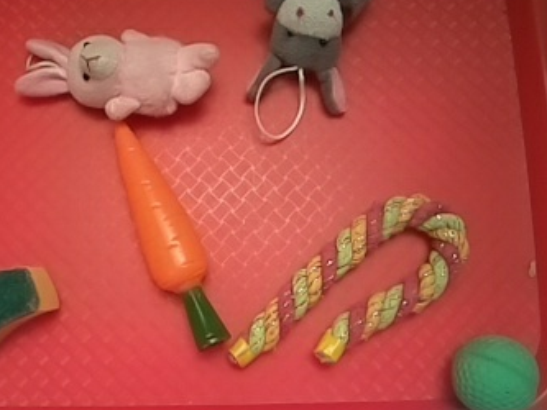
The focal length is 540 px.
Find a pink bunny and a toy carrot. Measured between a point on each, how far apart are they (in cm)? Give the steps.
Pink bunny: at (120, 71), depth ≈ 28.0 cm
Toy carrot: at (161, 222), depth ≈ 27.9 cm
Gap in the image plane ≈ 8.2 cm
Depth gap = 28.0 − 27.9 = 0.1 cm
Straight-line distance = √(gap in the image plane² + depth gap²) = √(8.2² + 0.1²) = 8.2 cm
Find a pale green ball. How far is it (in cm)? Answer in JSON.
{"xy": [495, 374], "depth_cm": 26.2}
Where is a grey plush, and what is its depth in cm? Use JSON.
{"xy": [312, 23], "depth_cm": 27.2}
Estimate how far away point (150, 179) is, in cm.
28.6
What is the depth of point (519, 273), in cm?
29.1
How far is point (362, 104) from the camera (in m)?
0.30
